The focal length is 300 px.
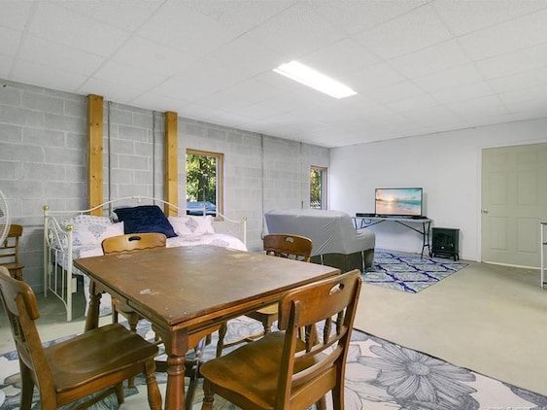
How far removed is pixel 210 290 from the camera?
3.81ft

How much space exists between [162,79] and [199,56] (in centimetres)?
74

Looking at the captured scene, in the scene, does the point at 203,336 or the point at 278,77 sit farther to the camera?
the point at 278,77

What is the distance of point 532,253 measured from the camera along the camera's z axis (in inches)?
187

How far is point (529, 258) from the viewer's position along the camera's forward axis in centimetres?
478

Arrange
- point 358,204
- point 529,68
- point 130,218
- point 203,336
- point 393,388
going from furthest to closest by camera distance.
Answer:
point 358,204
point 130,218
point 529,68
point 393,388
point 203,336

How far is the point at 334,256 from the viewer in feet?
13.9

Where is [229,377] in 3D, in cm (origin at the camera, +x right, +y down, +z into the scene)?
(-16, 63, 110)

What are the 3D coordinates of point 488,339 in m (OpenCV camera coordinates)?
(1.72, 1.08, 2.33)

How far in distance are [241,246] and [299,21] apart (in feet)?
8.14

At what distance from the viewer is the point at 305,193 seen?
23.1 feet

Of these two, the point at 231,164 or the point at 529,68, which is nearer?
the point at 529,68

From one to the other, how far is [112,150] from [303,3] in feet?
10.5

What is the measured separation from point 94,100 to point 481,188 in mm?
6265

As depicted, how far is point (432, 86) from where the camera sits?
3.46 meters

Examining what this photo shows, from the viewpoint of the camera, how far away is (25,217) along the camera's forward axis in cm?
346

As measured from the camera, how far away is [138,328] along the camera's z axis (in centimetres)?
257

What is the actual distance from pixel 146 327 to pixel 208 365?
1.70 meters

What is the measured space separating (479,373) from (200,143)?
15.1 feet

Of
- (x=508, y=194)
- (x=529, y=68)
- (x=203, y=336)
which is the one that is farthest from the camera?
(x=508, y=194)

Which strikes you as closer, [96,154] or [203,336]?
[203,336]

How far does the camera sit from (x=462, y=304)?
3.12 metres

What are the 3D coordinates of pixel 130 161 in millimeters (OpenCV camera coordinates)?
(-1998, -605, 4230)
